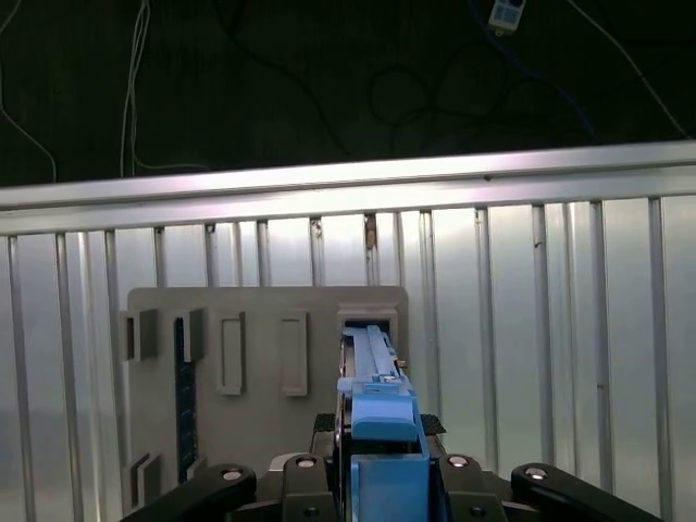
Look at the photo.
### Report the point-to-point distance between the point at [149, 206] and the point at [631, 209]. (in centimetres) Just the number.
35.0

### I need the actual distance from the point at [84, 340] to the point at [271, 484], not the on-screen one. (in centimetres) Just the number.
28.6

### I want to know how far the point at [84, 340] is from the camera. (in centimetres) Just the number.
32.9

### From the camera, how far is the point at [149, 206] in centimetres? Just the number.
32.4

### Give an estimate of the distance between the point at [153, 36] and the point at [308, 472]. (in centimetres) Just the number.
139.0

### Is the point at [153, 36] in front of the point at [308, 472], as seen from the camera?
no

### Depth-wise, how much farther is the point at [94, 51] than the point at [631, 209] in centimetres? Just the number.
90.4

